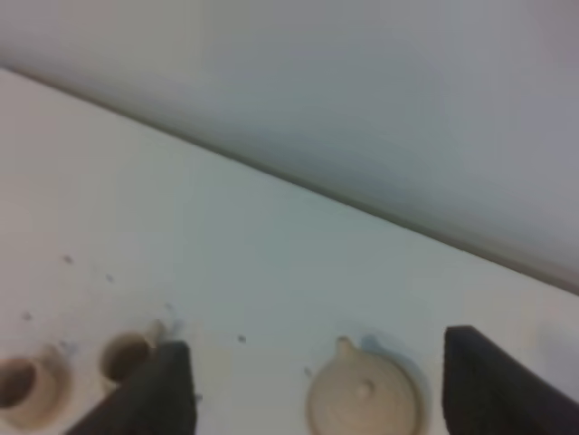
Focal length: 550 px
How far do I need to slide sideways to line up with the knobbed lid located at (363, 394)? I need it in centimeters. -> right: 7.0
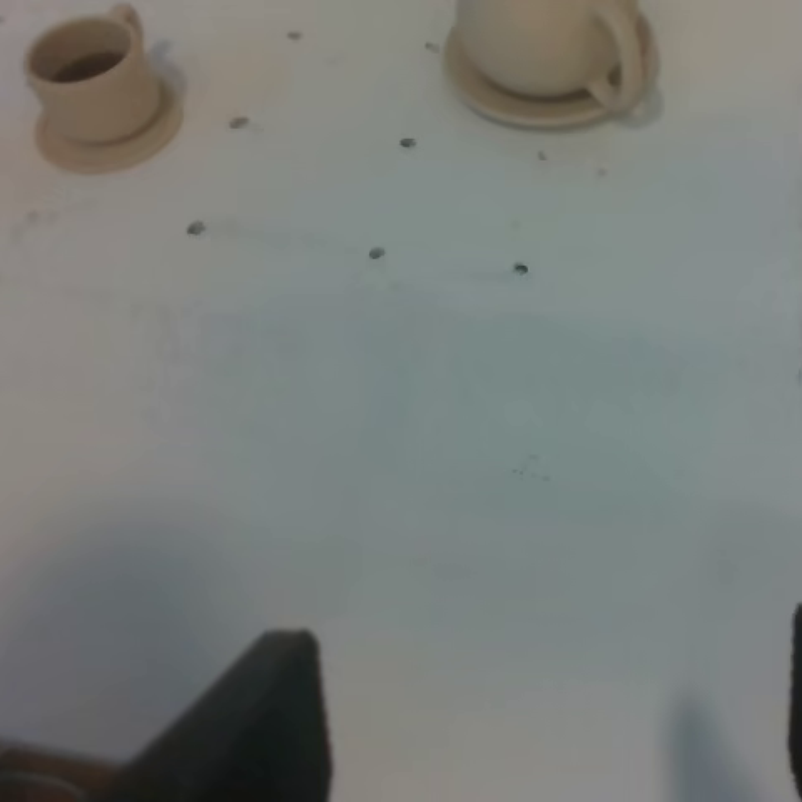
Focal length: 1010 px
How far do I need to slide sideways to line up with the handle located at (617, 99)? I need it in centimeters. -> right: 6.2
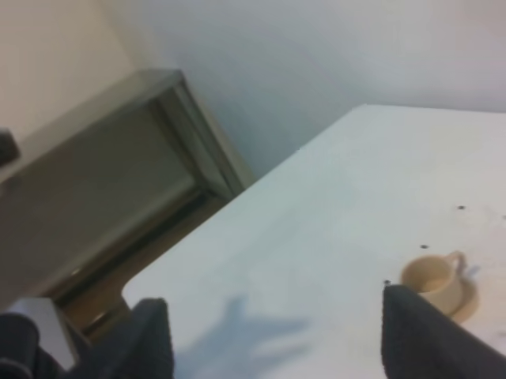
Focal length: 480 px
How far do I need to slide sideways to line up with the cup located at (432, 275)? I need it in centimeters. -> right: 19.1
